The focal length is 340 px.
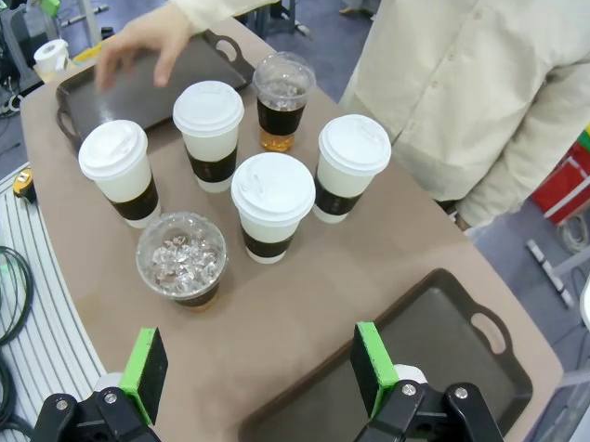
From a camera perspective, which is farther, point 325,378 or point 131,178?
point 325,378

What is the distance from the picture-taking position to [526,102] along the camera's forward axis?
0.41 metres

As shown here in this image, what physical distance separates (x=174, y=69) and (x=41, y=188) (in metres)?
0.37

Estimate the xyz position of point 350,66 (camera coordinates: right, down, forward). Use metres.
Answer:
(0.385, -1.073, 2.148)

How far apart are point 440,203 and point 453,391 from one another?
66.6 centimetres

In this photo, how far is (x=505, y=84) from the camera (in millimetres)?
399

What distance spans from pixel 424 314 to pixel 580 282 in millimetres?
2116

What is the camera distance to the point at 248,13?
1974mm

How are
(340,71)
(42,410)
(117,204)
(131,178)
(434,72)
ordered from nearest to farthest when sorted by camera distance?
(42,410) < (131,178) < (117,204) < (434,72) < (340,71)

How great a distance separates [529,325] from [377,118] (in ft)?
1.57

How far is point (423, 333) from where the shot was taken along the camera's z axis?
45.5 cm

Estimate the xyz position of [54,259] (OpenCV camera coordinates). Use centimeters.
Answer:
(-50.0, 7.7, 57.1)

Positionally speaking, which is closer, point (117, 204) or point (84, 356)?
point (117, 204)

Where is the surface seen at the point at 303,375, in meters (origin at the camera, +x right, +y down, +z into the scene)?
(0.011, 0.205, 0.414)

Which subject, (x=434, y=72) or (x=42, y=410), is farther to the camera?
(x=434, y=72)

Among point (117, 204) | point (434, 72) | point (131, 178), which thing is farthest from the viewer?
point (434, 72)

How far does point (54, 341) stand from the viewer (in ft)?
1.64

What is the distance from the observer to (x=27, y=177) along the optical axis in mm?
606

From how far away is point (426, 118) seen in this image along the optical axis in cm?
51.9

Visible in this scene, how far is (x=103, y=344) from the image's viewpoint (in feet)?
1.29

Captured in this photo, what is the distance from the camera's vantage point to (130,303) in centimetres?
42.9

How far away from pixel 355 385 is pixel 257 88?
434 millimetres

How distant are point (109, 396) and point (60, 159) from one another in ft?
2.02
